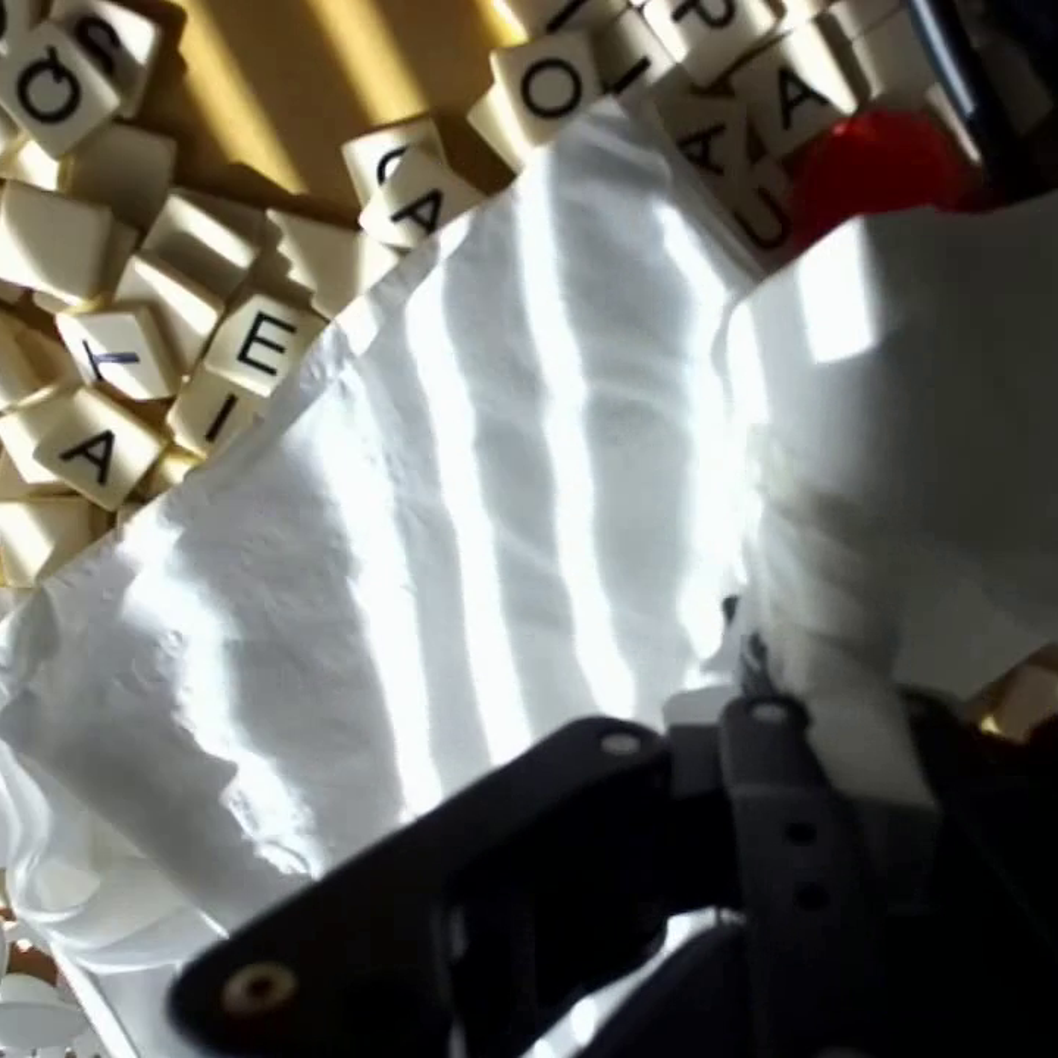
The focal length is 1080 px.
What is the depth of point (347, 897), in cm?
9.6
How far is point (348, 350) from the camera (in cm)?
20.9
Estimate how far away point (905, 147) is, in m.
0.21
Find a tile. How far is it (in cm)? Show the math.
Position in the image: (43, 83)
Opposite edges: (17, 123), (89, 58)
Size in pixels = sqrt((89 - 17)**2 + (123 - 58)**2) = 97 px
Physical size ~ 1.8 cm
Distance from the camera = focal length * physical size / size in pixels = 1080 * 1.8 / 97 = 20.0 cm
